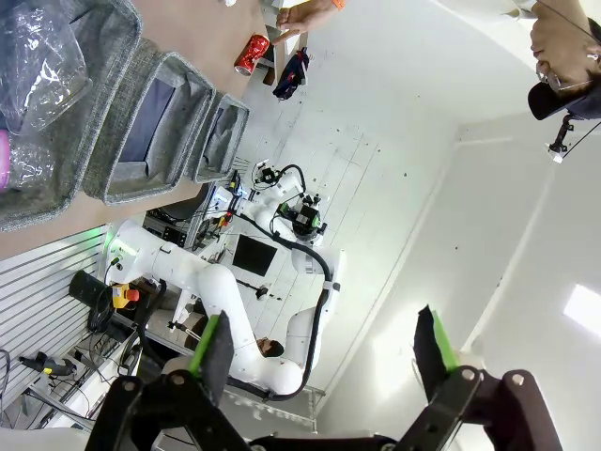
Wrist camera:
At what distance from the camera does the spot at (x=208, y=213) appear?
It's 2.022 m away.
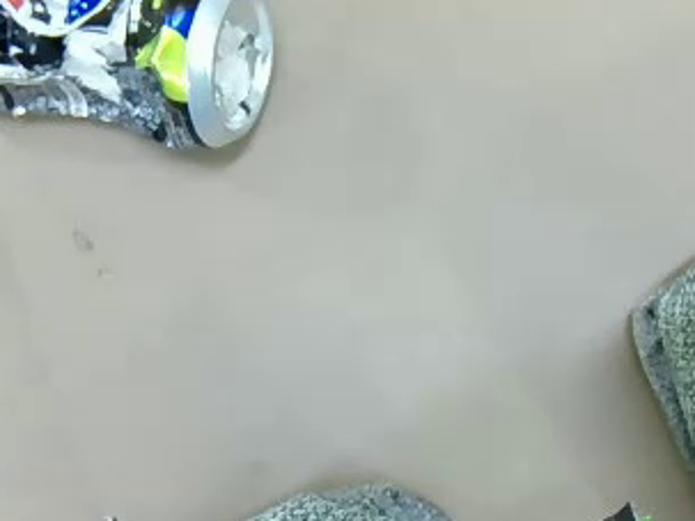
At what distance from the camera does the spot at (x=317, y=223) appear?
It's 0.249 m away.
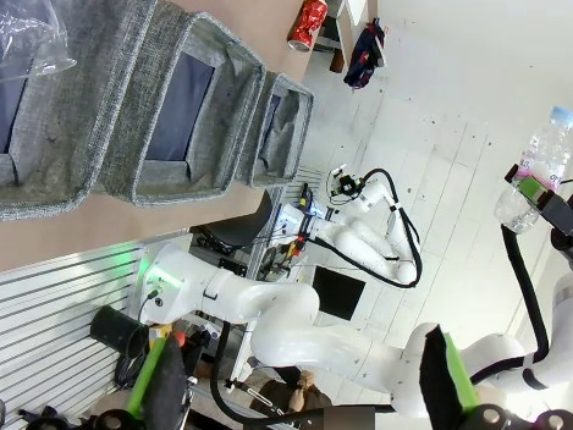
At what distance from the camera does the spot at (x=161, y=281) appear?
It's 0.977 m away.
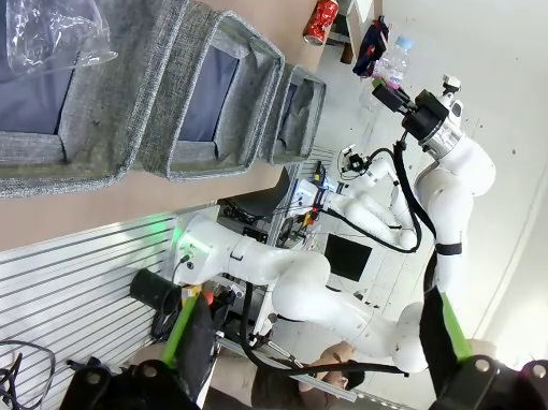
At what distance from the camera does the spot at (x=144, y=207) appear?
It's 0.575 m away.
